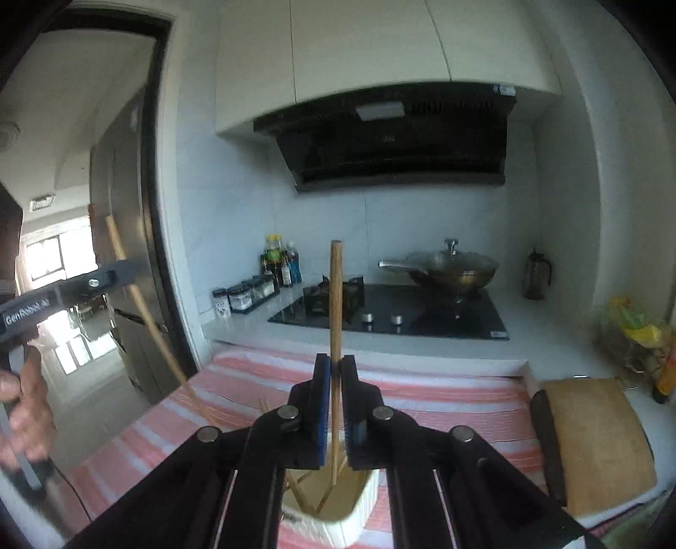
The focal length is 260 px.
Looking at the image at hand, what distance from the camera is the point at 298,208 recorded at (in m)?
1.213

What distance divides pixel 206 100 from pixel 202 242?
594 mm

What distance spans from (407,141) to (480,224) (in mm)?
455

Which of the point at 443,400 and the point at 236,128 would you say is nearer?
the point at 443,400

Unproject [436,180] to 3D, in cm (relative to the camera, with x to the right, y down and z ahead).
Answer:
(40.2, -43.7, 89.3)

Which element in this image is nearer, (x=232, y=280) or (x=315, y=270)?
(x=232, y=280)

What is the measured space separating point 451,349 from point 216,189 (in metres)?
0.975

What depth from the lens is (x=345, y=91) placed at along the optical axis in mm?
627

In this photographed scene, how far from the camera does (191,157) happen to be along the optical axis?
74.3 centimetres

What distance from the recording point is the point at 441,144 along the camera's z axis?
75.7 cm

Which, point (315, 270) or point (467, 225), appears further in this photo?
point (315, 270)

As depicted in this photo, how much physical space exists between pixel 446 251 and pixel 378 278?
16.59 inches

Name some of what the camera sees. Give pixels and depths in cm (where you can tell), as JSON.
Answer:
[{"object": "white holder", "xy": [359, 511], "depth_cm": 20.6}, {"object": "black hob", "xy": [401, 313]}, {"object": "lidded wok", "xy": [452, 270], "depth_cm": 67.7}, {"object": "wooden cutting board", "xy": [600, 439]}]

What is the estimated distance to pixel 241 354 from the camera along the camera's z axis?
724 millimetres

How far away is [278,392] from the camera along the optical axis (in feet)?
1.916

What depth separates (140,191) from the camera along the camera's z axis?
2.344 feet

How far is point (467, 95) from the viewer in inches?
20.44

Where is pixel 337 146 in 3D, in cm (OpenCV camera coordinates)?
(1.3, -55.7, 88.3)
